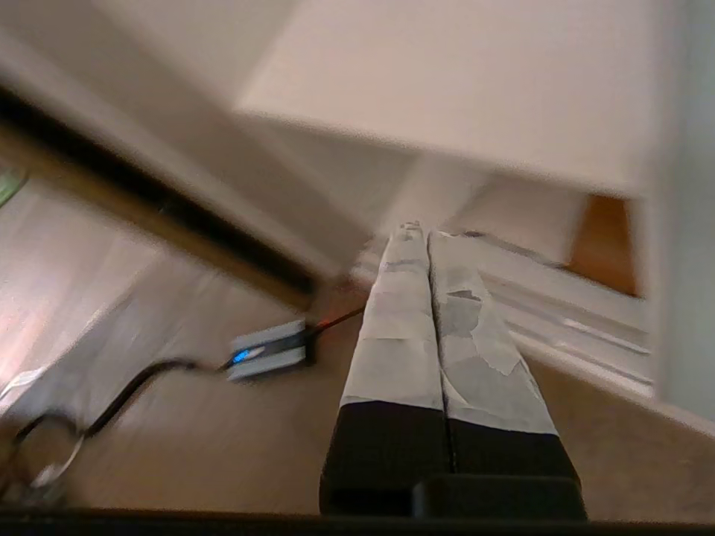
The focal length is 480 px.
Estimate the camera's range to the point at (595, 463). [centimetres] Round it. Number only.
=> 78
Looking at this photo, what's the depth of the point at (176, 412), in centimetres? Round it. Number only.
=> 129
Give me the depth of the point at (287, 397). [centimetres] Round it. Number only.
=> 114
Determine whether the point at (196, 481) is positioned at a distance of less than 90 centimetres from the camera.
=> No
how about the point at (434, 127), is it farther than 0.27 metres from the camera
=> Yes
